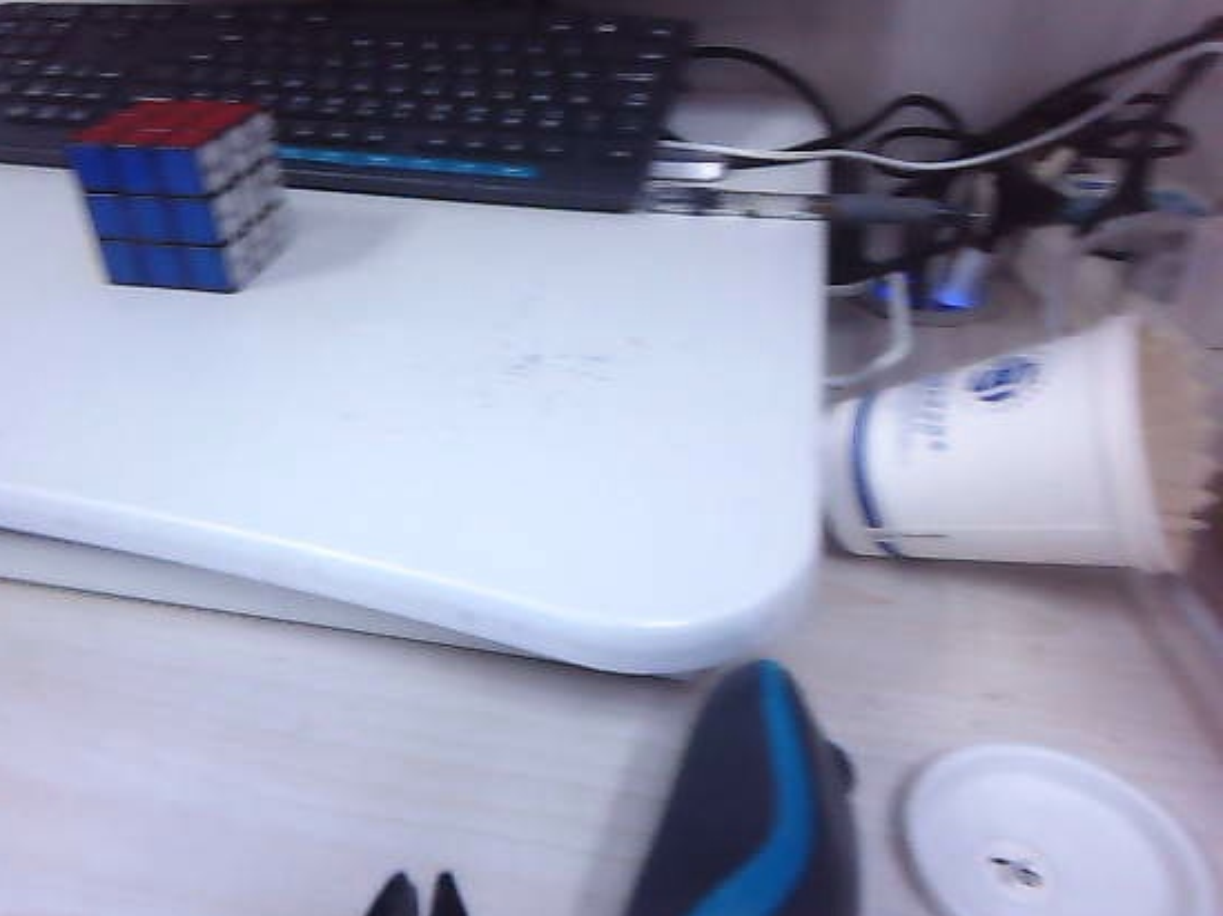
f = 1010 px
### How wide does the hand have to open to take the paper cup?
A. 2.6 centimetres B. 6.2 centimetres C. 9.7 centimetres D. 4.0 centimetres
B.

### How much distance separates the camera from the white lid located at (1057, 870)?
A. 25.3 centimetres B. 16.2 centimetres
A.

